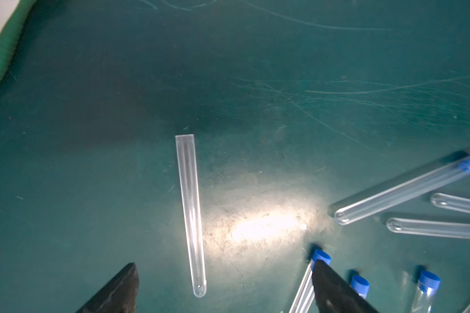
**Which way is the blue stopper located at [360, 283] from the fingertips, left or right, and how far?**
14.3 centimeters to the right, approximately.

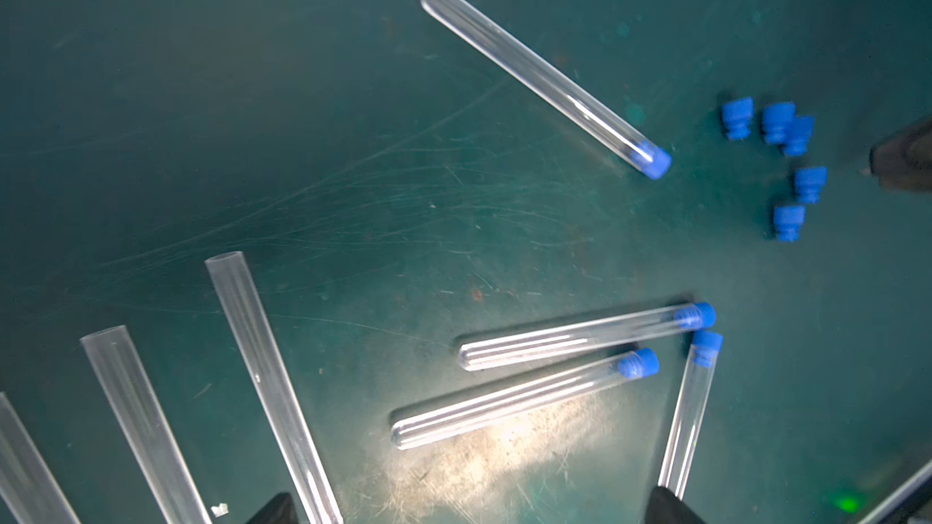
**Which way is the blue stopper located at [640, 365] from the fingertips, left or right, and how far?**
10.0 centimeters to the right, approximately.

